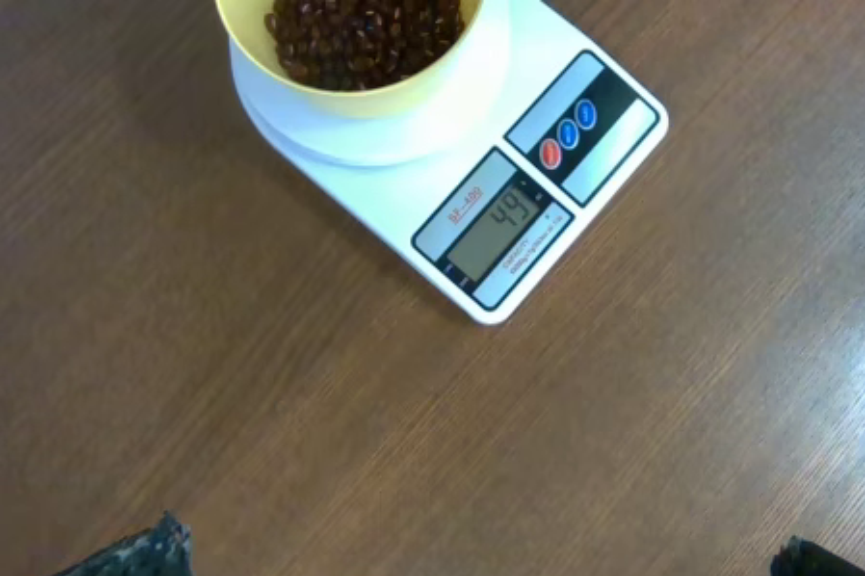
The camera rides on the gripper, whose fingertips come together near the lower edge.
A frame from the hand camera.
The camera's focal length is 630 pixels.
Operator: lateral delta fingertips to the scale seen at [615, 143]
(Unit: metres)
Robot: 0.066 metres right
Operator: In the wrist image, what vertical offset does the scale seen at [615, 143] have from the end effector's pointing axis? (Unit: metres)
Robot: 0.024 metres up
